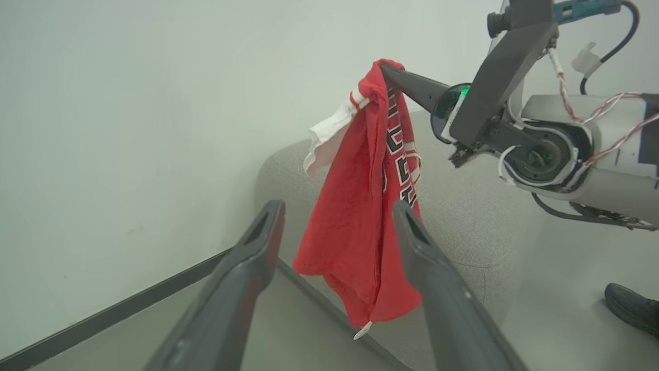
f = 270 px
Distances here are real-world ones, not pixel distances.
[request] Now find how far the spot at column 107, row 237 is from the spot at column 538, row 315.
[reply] 1055 millimetres
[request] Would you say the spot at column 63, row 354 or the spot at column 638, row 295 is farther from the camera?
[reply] the spot at column 638, row 295
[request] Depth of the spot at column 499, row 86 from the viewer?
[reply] 191 millimetres
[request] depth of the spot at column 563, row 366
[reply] 574 millimetres
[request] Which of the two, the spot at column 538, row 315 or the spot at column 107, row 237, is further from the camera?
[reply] the spot at column 538, row 315
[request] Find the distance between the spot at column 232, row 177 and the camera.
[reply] 670 millimetres
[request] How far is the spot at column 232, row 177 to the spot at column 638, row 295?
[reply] 1185 millimetres
